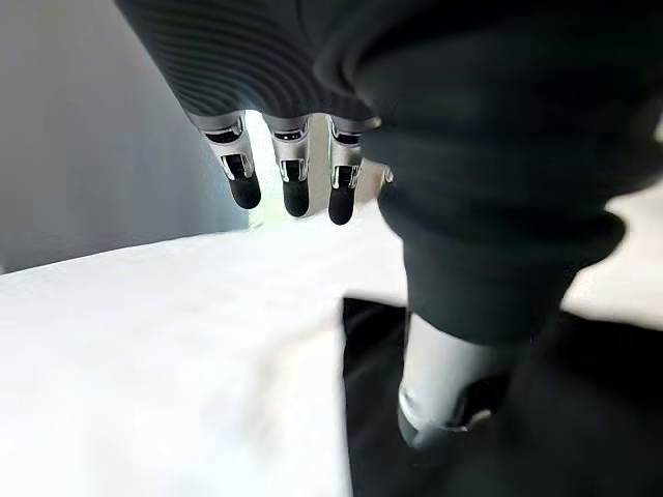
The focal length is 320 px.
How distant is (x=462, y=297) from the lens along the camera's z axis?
0.06 metres

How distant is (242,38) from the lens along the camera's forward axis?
0.208ft

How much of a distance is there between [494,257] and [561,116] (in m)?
0.02

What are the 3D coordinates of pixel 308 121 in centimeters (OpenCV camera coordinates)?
(-1.3, -6.1, 13.7)

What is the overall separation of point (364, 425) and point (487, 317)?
139 mm

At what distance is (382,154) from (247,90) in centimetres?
4.4

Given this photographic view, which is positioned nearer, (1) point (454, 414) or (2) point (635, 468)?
(1) point (454, 414)

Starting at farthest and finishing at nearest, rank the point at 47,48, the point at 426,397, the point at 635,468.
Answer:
the point at 47,48 > the point at 635,468 > the point at 426,397

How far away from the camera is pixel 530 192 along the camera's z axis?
51mm

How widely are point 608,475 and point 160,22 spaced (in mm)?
237

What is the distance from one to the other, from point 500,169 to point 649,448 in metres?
0.20

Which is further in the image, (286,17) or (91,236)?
(91,236)

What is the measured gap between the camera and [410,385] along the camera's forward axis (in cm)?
8.4

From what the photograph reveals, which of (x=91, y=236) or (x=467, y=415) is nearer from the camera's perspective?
(x=467, y=415)

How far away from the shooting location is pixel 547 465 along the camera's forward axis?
0.523 feet

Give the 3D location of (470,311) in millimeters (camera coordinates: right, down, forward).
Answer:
(26, 9, 65)

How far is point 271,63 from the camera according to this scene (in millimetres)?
69

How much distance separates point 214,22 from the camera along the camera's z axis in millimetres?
61

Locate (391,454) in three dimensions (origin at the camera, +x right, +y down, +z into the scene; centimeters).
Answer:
(2.5, 9.3, 16.1)

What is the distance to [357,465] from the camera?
0.16 metres

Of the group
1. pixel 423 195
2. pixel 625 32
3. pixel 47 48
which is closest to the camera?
pixel 625 32

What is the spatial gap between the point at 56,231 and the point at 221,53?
0.97 m

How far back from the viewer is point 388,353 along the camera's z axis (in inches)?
8.90
